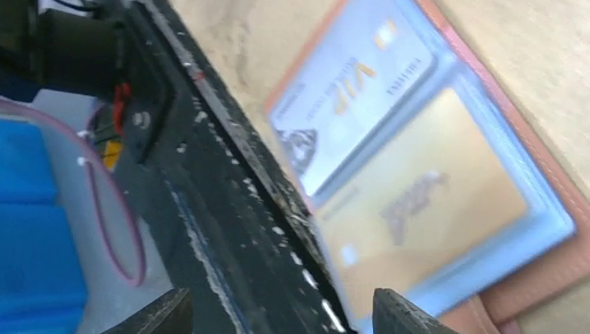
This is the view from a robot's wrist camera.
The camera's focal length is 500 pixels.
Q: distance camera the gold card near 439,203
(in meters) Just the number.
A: 0.181
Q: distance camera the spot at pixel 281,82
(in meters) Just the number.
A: 0.272
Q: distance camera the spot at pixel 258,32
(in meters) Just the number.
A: 0.296
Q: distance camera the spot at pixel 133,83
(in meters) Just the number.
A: 0.404
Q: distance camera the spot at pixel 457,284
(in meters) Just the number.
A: 0.172
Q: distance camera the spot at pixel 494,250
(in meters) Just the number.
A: 0.163
